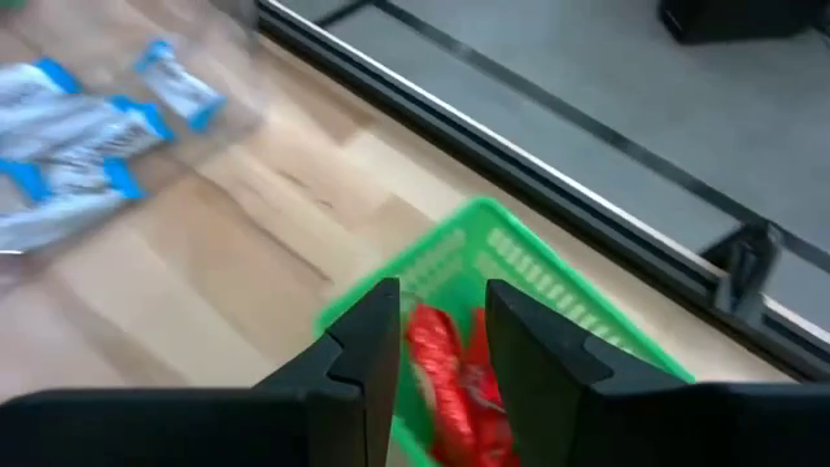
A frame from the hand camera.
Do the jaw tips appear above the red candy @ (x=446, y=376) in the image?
yes
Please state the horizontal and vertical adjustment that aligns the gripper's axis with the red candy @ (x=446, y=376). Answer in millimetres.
4 millimetres right / 71 millimetres down
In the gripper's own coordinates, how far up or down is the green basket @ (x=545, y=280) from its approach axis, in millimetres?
43 millimetres down
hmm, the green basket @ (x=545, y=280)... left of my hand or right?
right
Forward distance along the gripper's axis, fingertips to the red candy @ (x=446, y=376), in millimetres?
roughly 58 millimetres
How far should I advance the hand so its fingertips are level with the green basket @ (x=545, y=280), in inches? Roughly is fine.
roughly 4 inches
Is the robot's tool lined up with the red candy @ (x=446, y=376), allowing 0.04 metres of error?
no
